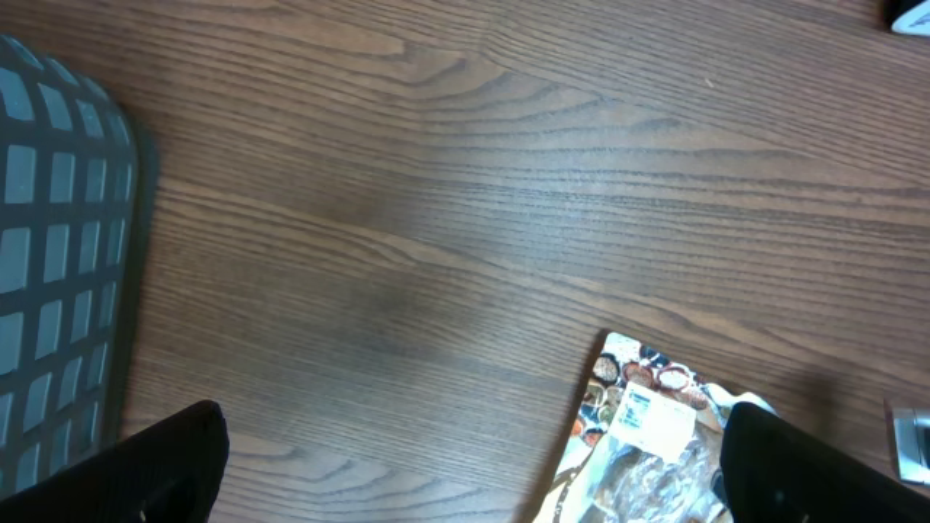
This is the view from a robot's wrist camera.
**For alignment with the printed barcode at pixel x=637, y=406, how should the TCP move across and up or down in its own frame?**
The sideways and vertical offset from the gripper's axis to the printed barcode at pixel x=637, y=406 is 12.1 centimetres right and 16.7 centimetres down.

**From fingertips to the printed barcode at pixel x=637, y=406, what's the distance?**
The distance separating the printed barcode at pixel x=637, y=406 from the fingertips is 27.8 centimetres.

